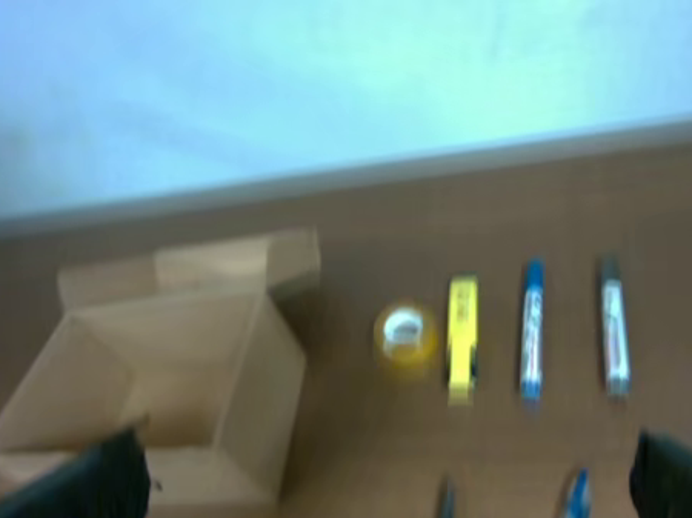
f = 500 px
Q: Fingertips to the tape roll, what's the distance in metres? Reply in plain English.
A: It's 0.359 m.
Q: The yellow highlighter closer than 0.6 m to the fingertips?
A: Yep
